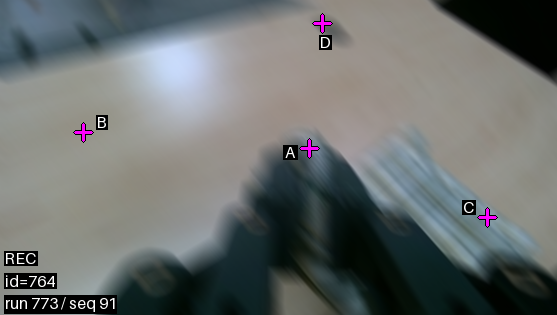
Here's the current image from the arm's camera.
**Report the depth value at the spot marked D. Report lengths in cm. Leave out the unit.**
46.2

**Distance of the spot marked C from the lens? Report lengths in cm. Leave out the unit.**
28.7

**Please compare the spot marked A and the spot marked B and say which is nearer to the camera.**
spot marked A

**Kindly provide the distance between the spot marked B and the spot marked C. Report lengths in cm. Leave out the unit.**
42.3

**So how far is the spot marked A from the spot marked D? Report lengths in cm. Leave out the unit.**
42.4

